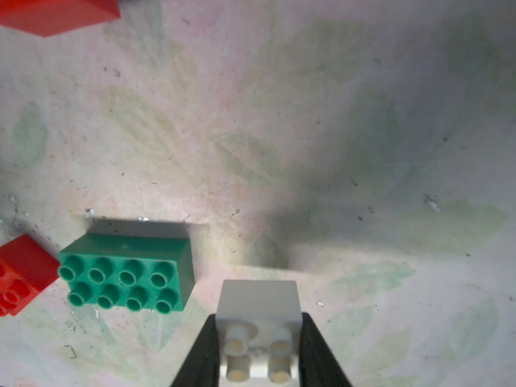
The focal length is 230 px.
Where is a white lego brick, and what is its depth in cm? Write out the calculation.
Position in the image: (258, 318)
Edge pixels: (217, 331), (300, 332)
Size in the image = √((300 - 217)² + (332 - 331)²) = 83 px
Physical size ≈ 2.9 cm
Depth = focal length · physical size / size in the image = 230 · 2.9 / 83 = 8.0 cm
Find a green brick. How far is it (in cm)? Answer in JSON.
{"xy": [118, 271], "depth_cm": 11.7}
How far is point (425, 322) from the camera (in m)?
0.133
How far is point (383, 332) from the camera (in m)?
0.138
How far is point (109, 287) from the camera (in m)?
0.120
